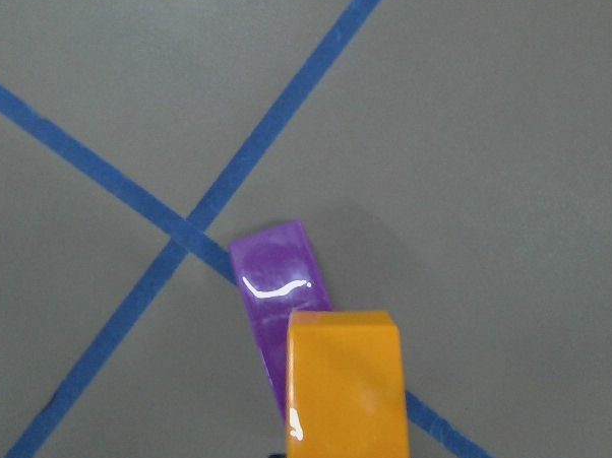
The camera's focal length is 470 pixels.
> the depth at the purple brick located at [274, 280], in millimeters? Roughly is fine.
about 187mm
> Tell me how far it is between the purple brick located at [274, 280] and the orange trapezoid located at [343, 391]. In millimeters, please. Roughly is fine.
about 66mm
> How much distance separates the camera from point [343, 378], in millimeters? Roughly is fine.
about 132mm
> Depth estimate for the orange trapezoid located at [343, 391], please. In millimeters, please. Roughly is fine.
about 131mm
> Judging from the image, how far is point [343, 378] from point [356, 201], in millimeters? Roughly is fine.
about 91mm
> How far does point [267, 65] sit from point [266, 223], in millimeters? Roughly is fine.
about 69mm
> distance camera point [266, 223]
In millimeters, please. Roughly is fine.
about 204mm
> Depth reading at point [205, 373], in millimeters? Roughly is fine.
about 204mm
